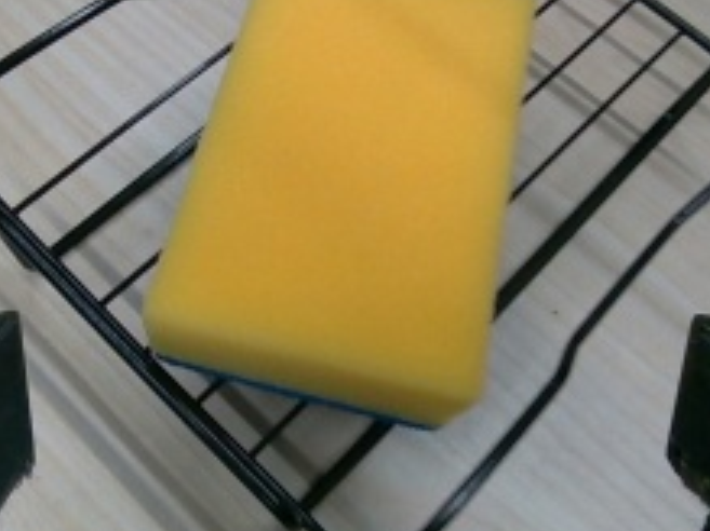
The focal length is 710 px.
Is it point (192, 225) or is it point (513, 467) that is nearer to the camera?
point (192, 225)

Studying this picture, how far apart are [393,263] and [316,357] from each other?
0.03 m

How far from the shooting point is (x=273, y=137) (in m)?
0.16

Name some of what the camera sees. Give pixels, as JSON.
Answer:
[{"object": "wire rack", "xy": [85, 17]}]

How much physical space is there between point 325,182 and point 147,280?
7.9 centimetres

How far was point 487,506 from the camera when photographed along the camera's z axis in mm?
195

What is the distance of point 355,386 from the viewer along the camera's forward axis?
0.476ft

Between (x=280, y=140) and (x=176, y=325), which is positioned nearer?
(x=176, y=325)

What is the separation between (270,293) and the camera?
14.2 centimetres

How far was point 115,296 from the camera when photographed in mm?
201

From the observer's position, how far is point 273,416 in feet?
0.64

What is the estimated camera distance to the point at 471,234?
0.16 metres

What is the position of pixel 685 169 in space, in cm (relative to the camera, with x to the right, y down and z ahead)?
(11.1, -3.2, 25.3)

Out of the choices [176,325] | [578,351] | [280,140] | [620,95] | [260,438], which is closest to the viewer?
[176,325]

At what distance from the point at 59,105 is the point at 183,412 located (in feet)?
0.42

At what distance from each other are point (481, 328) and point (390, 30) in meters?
0.08

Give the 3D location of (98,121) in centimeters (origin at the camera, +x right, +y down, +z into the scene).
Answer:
(-8.4, -4.7, 22.6)

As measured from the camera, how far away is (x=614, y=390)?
0.21m
